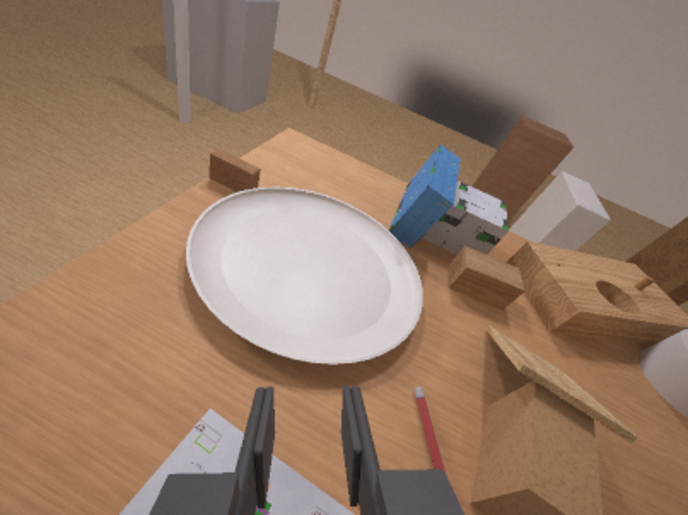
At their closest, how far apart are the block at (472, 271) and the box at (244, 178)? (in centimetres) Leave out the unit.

26

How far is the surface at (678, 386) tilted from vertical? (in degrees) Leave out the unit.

0

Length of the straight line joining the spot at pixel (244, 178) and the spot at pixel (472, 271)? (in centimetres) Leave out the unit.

28

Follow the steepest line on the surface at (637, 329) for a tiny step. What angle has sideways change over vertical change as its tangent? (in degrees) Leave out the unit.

1

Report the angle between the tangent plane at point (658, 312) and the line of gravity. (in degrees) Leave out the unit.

90

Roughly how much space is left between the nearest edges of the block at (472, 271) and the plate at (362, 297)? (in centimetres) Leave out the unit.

5

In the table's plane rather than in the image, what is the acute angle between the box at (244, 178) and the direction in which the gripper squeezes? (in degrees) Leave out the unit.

24

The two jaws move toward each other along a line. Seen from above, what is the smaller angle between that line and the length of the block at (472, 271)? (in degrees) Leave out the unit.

17

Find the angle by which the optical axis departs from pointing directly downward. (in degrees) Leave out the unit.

51

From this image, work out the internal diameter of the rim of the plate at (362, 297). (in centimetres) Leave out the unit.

23

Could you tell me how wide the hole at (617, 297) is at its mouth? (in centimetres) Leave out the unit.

5

